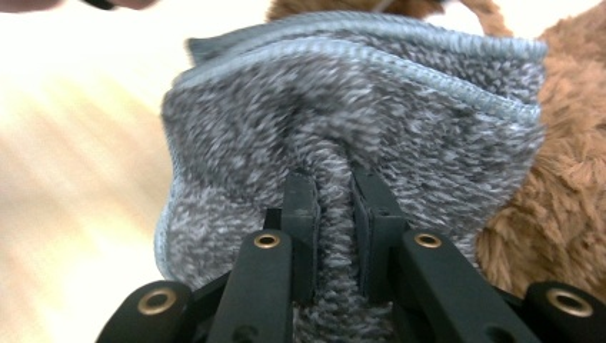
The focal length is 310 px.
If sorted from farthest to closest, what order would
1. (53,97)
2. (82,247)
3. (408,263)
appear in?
(53,97) → (82,247) → (408,263)

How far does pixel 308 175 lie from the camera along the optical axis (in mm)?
97

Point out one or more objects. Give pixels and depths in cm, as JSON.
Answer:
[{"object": "knit garment", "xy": [342, 129], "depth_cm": 9.5}]

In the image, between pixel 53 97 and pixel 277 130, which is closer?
pixel 277 130

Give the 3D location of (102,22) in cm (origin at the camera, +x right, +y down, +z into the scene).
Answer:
(-16.2, -12.0, 24.9)

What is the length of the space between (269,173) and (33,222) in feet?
0.580

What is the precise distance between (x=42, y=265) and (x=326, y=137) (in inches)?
7.37

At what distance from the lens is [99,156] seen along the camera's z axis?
0.203 metres

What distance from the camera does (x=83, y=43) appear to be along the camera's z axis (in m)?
0.241

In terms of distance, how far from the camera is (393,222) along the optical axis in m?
0.074

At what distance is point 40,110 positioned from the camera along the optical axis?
0.217m

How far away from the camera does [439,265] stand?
6.2 centimetres

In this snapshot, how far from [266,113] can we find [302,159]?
0.71 inches

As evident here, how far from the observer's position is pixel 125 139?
20.7cm

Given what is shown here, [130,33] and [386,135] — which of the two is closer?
[386,135]

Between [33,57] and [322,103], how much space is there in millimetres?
265

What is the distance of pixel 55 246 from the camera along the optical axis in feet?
0.594

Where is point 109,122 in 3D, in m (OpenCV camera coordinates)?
(-0.133, -0.034, 0.213)
